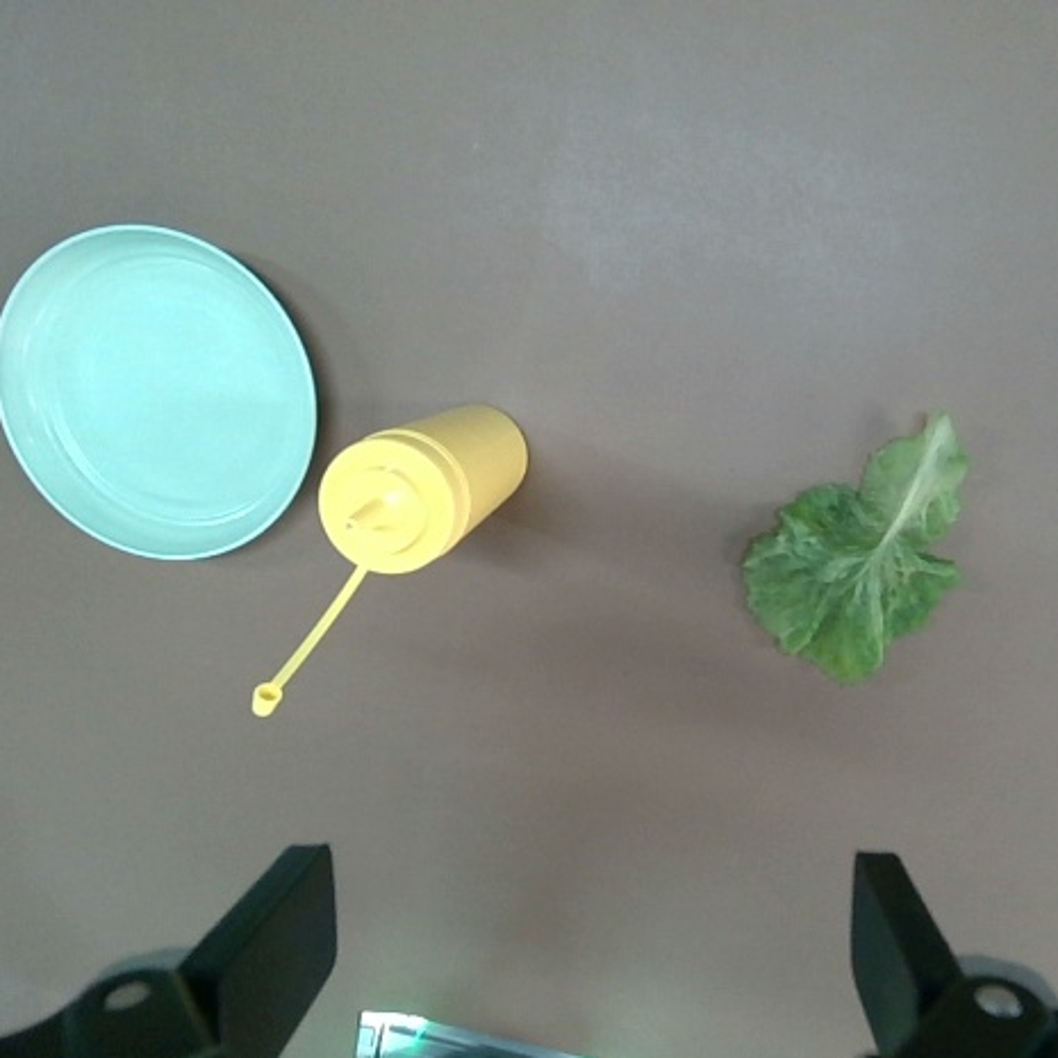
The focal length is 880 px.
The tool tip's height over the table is 39.4 centimetres.
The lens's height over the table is 53.7 centimetres.
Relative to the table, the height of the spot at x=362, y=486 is 16.7 centimetres.
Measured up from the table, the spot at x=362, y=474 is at 16.6 centimetres.
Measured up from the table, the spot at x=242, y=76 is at 0.0 centimetres.
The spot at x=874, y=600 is 1.6 centimetres above the table.
